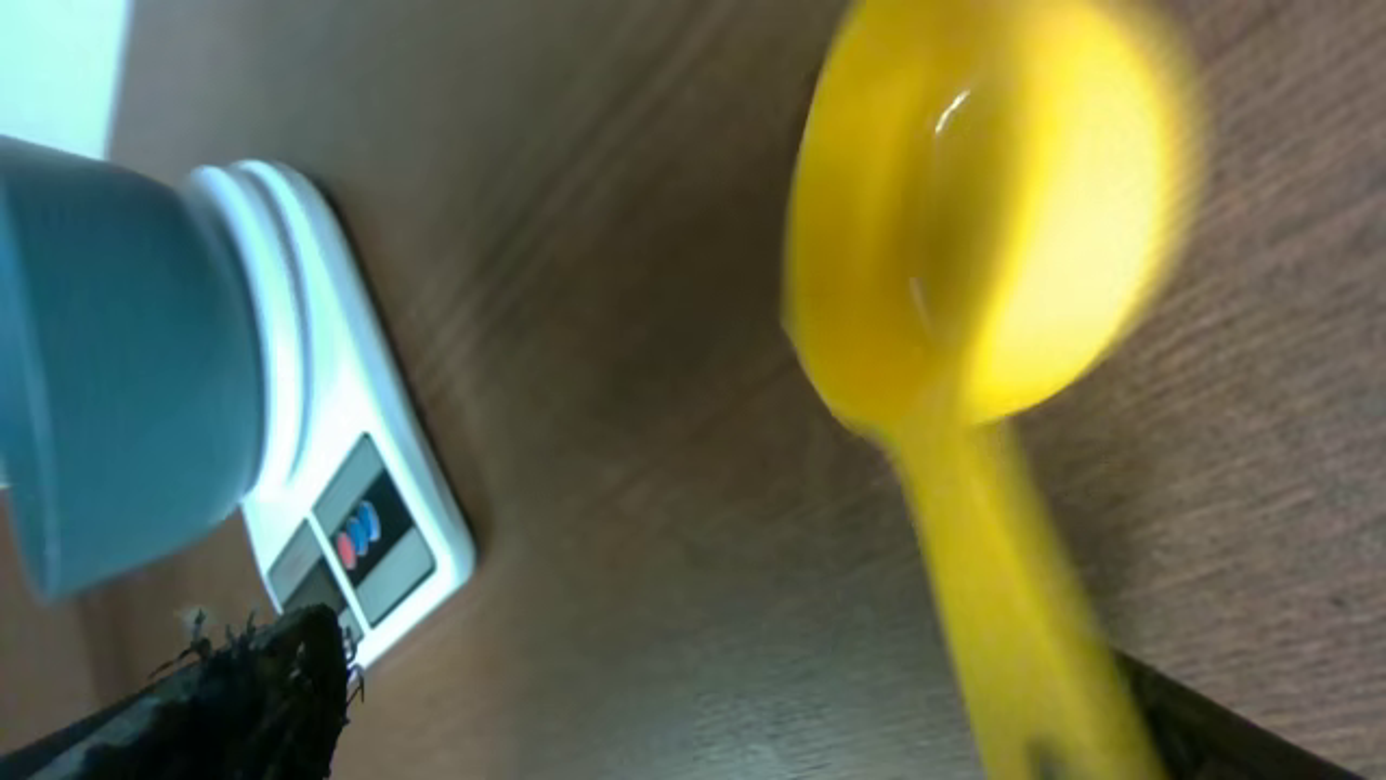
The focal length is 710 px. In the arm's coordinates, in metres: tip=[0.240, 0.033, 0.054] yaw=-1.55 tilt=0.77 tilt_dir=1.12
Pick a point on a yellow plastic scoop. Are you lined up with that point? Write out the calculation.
Yellow plastic scoop: at (999, 174)
Going straight down, the gripper lands at: (895, 534)
Error right in the image ≈ 0.019 m
Error up in the image ≈ 0.069 m
Image right, in the arm's axes = (cos(yaw), sin(yaw)) = (cos(-1.55), sin(-1.55)) = (0.021, -1.000)
Image up, in the arm's axes = (-sin(yaw), cos(yaw)) = (1.000, 0.021)
Move = error right × image right + error up × image up = 0.019 × (0.021, -1.000) + 0.069 × (1.000, 0.021) = (0.069, -0.018) m
New position = tip + move = (0.240, 0.033) + (0.069, -0.018) = (0.309, 0.015) m
Length of the move = √(0.069² + (-0.018)²) = 0.071 m
Lined up (within 0.02 m)? 0.071 ≥ 0.02, so no
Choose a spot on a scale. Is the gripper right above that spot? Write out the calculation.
Scale: at (362, 549)
Going straight down, the gripper lands at: (895, 534)
Error right in the image ≈ -0.202 m
Error up in the image ≈ -0.045 m
Image right, in the arm's axes = (cos(yaw), sin(yaw)) = (cos(-1.55), sin(-1.55)) = (0.021, -1.000)
Image up, in the arm's axes = (-sin(yaw), cos(yaw)) = (1.000, 0.021)
Move = error right × image right + error up × image up = -0.202 × (0.021, -1.000) + (-0.045) × (1.000, 0.021) = (-0.049, 0.201) m
New position = tip + move = (0.240, 0.033) + (-0.049, 0.201) = (0.191, 0.234) m
Length of the move = √((-0.049)² + 0.201²) = 0.207 m
Lined up (within 0.02 m)? 0.207 ≥ 0.02, so no
